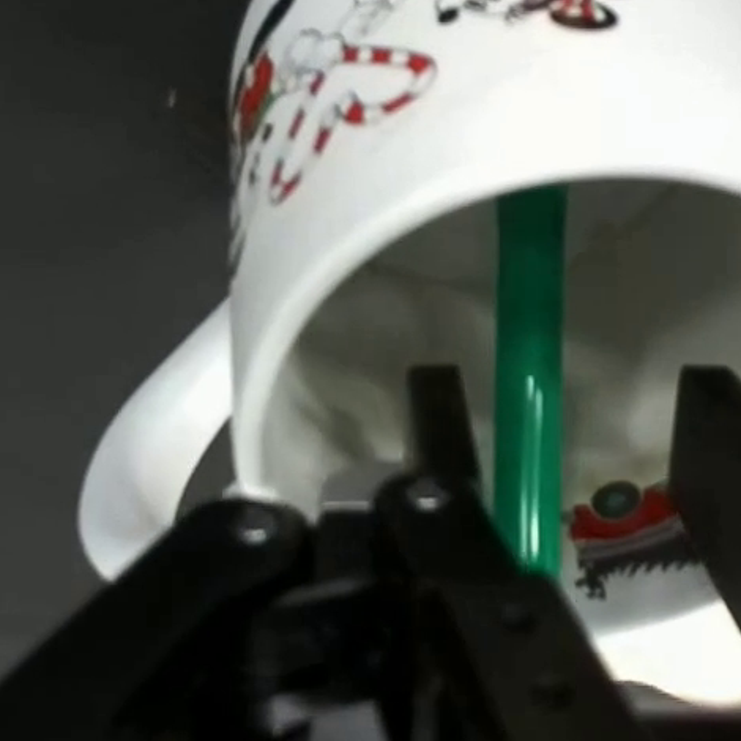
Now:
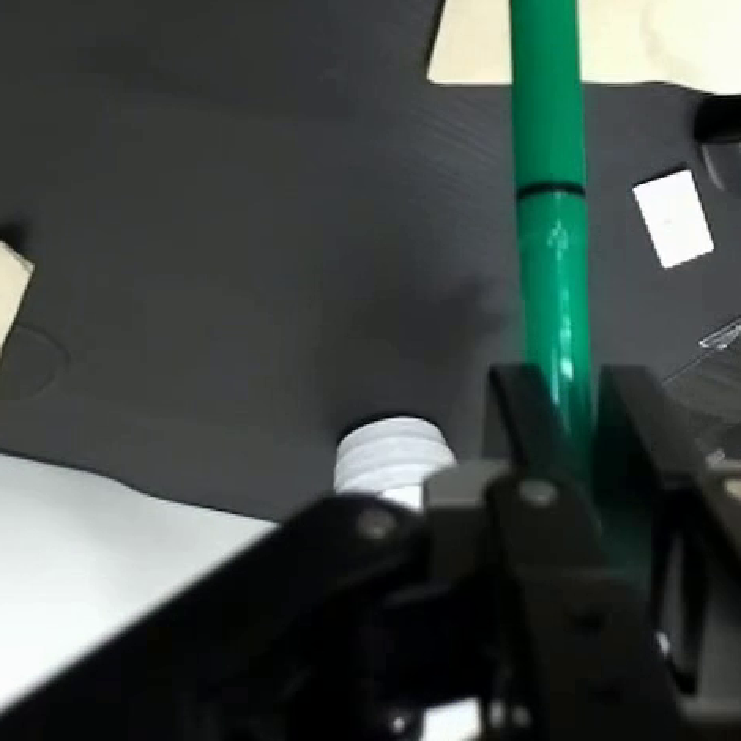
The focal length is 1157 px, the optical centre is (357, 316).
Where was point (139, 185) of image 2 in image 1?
out of view
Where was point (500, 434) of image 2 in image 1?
on the gripper
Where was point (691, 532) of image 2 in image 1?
on the gripper
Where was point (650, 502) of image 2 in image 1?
on the gripper
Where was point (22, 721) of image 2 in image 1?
on the gripper
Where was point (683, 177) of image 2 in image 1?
out of view
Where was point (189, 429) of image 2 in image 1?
out of view
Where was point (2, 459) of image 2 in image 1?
out of view
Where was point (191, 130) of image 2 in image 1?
out of view
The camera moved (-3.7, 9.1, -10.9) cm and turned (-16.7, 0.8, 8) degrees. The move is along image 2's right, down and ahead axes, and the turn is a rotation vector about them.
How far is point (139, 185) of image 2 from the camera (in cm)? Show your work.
Same point in image 1: out of view, so can't triangulate
Depth ≈ 49.1 cm
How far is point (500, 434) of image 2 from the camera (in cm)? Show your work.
Same point in image 1: it moves with the camera, so can't triangulate
Depth ≈ 15.3 cm
